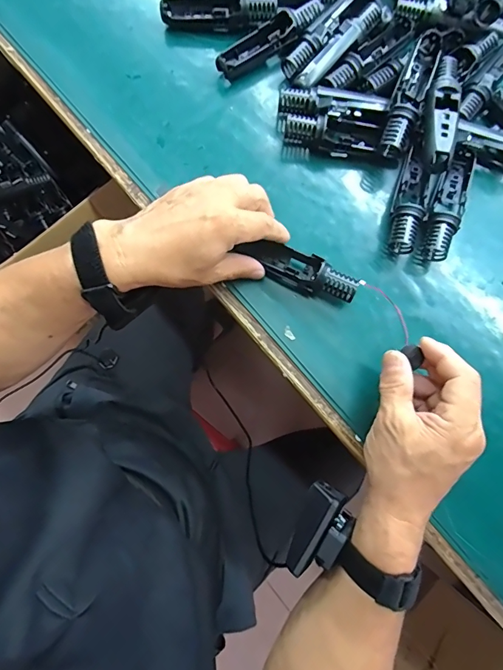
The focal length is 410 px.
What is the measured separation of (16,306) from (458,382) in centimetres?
33.8

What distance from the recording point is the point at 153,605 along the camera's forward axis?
0.281 meters

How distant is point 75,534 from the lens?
27.5cm

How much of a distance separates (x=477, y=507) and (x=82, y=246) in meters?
0.397

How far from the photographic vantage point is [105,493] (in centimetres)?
32.4

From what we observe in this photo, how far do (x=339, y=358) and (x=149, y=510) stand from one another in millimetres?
217

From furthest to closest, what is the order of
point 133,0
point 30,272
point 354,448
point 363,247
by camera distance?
point 133,0, point 363,247, point 354,448, point 30,272

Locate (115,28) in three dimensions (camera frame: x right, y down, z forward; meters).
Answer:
(-0.147, -0.332, 0.443)

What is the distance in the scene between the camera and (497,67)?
40.8 centimetres

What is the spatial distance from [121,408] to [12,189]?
14.25 inches

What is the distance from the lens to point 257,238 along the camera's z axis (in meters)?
0.342

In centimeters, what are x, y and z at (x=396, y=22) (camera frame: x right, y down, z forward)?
(15.3, -33.1, 43.3)

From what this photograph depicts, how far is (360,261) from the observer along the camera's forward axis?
0.403 meters

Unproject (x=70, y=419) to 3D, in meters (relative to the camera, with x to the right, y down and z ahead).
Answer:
(-0.231, 0.108, 0.521)

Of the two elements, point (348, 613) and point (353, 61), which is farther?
point (353, 61)

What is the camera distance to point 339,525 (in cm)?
31.7

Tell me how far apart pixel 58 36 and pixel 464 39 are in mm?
434

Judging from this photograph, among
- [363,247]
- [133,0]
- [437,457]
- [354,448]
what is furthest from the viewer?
[133,0]

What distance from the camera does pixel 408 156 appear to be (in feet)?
1.334

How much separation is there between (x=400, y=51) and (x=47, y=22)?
385mm

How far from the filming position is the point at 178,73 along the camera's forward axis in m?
0.436

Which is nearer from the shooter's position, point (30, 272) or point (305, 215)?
point (30, 272)

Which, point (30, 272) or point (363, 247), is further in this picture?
point (363, 247)
